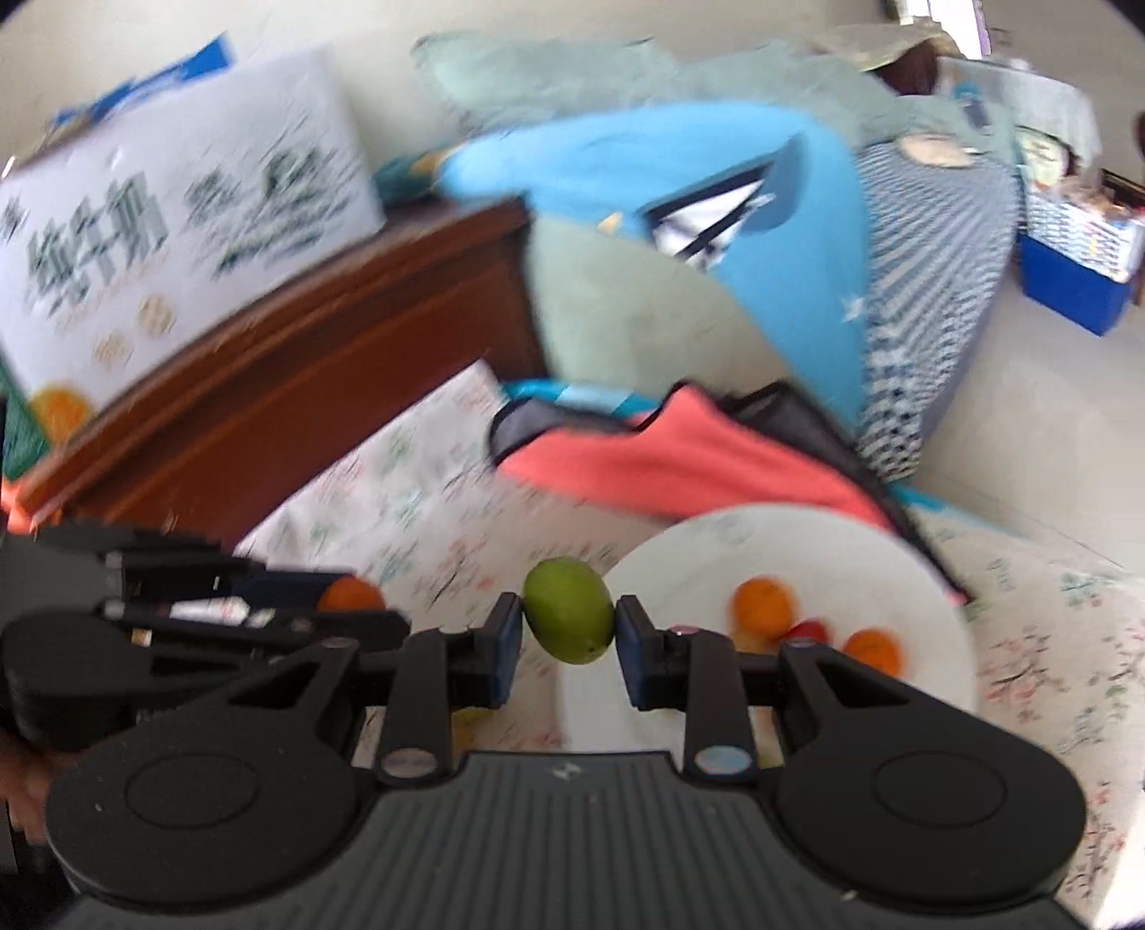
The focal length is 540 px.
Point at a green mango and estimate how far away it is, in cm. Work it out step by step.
Position in the image: (569, 619)
Endpoints: (555, 557), (582, 665)
Apparent span = √((582 - 555)² + (665 - 557)²) = 111 px
Actual span ≈ 3.0 cm
Distance from the camera = focal length · actual span / apparent span = 540 · 3.0 / 111 = 14.6 cm
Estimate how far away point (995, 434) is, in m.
0.733
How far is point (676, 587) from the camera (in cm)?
27.9
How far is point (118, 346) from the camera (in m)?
0.270
